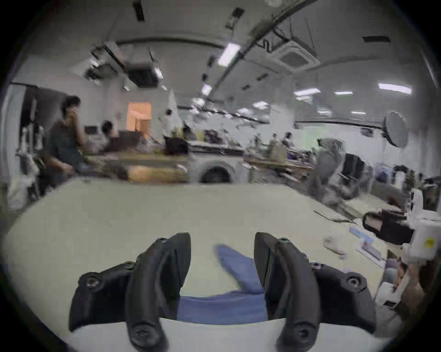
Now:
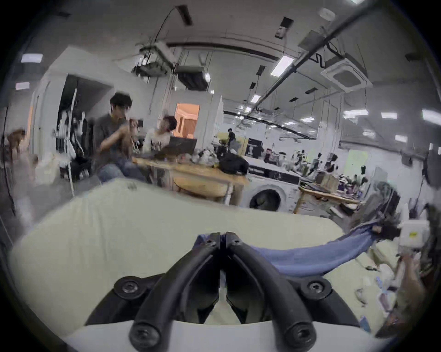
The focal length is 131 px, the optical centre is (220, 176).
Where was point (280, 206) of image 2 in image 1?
[230, 181]
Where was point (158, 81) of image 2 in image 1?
[109, 82]
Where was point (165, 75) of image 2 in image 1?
[116, 75]
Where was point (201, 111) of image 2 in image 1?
[153, 109]
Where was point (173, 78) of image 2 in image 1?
[124, 78]
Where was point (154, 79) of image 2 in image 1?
[106, 81]
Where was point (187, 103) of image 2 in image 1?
[139, 102]
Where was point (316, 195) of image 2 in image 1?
[266, 166]
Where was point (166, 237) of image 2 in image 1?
[109, 209]
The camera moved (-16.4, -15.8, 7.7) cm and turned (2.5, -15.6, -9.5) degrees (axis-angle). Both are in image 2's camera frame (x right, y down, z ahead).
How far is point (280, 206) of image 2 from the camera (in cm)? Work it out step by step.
In image 1: (230, 181)
Lens distortion: too large to triangulate
Estimated depth ~ 129.2 cm
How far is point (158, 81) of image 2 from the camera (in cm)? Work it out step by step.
In image 1: (109, 82)
Lens distortion: too large to triangulate
Estimated depth ~ 432.1 cm
